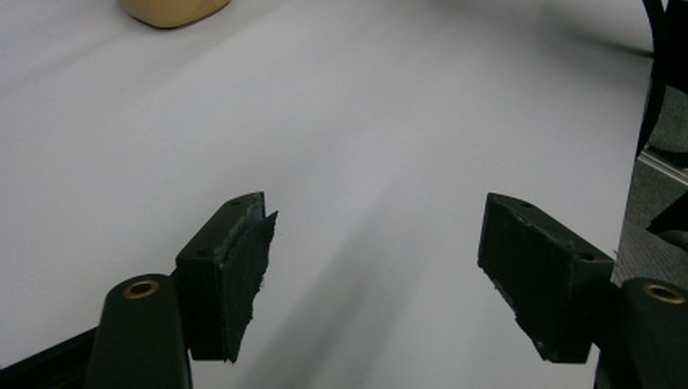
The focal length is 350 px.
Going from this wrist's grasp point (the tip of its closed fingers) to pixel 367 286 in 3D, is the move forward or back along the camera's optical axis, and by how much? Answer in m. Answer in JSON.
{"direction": "forward", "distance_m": 0.061}

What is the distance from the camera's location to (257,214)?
0.308ft

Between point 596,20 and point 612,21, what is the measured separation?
0.064 ft

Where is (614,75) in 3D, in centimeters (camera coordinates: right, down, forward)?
(23.3, -10.3, 30.1)

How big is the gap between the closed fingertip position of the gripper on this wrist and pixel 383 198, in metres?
0.09

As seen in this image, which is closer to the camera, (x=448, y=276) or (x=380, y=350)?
(x=380, y=350)

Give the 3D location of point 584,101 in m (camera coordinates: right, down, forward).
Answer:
(0.191, -0.074, 0.277)

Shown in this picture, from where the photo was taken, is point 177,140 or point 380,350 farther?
point 177,140

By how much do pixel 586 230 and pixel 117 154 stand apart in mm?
275

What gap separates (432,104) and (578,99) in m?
0.13

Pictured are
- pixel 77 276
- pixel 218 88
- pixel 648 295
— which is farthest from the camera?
pixel 218 88

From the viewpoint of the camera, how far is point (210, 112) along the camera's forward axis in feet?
0.70

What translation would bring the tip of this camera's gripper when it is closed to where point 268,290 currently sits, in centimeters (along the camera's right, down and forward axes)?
(-4.5, 3.8, 5.3)

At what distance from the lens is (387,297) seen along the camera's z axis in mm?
173

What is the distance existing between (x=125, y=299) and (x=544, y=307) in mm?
85

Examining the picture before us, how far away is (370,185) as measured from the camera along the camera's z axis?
205mm

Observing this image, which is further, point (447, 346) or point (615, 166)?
point (615, 166)

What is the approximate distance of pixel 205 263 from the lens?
0.222 feet

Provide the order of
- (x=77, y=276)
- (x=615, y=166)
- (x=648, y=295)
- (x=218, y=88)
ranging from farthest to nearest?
(x=615, y=166)
(x=218, y=88)
(x=77, y=276)
(x=648, y=295)

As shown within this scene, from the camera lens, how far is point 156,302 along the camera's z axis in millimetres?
63

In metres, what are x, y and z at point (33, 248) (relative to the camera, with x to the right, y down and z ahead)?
(-0.142, 0.025, 0.159)

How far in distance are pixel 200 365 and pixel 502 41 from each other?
1.054 feet

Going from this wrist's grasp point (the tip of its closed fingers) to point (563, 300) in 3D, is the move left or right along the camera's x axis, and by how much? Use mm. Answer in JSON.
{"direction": "right", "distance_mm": 35}

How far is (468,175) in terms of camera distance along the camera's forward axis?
220mm

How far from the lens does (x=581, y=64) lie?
0.992 feet

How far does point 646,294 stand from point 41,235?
220 mm

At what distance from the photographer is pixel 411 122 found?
0.23 m
